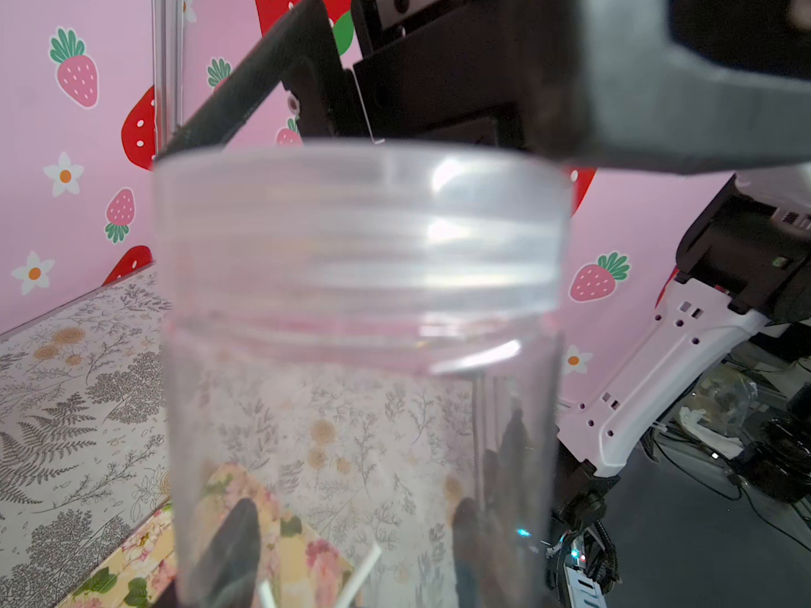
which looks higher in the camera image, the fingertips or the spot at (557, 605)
The fingertips.
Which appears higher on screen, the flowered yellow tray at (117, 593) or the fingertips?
The fingertips.
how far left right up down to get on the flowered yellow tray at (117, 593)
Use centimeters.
Left by 21.4 cm; down by 27.8 cm.
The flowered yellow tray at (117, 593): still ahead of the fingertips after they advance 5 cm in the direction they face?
Yes.
